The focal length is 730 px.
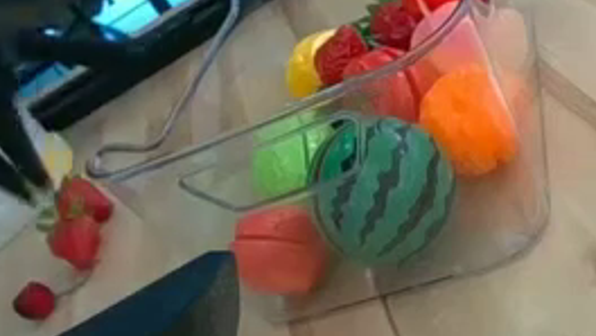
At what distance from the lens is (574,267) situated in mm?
268

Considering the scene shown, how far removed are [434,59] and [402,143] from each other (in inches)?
1.78

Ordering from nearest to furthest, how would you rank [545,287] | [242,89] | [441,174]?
1. [545,287]
2. [441,174]
3. [242,89]

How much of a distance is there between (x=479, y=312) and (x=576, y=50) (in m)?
0.170

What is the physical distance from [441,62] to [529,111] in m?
0.068

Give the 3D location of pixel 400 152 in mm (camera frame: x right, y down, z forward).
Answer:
(41, -6, 287)

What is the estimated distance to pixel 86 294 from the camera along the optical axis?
0.469m

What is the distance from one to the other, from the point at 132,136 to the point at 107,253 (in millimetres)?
168

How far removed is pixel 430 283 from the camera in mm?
307

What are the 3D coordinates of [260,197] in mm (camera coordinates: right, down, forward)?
(-15, 12, 322)

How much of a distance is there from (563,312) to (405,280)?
0.077 metres

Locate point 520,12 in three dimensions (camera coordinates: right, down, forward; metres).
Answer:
(0.137, -0.096, 0.438)

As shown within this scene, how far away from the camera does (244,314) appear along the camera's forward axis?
363 millimetres

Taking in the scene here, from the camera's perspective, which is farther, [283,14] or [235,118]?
[283,14]

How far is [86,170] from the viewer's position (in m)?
0.633

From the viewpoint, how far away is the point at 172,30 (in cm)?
73.9

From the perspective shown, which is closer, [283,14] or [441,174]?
[441,174]

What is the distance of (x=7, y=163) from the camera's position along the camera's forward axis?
1.312 feet

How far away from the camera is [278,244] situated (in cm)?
32.0

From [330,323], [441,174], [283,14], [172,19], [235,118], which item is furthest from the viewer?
[172,19]

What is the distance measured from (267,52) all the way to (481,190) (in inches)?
12.68

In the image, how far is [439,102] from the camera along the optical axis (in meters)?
0.316
